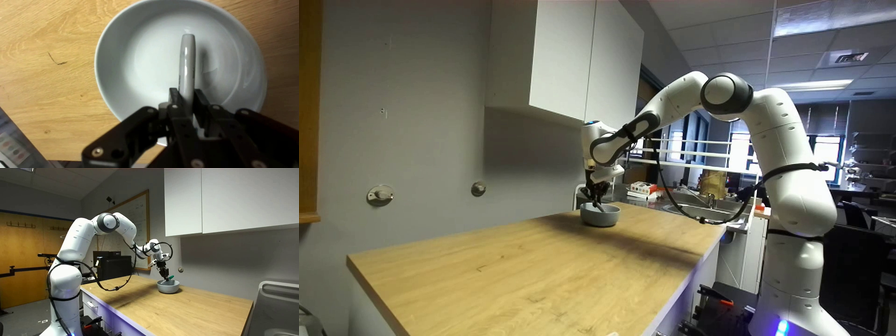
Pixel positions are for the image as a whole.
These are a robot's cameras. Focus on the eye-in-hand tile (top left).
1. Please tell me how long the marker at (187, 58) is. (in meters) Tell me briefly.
Based on the photo, the length of the marker at (187, 58) is estimated at 0.06 m.
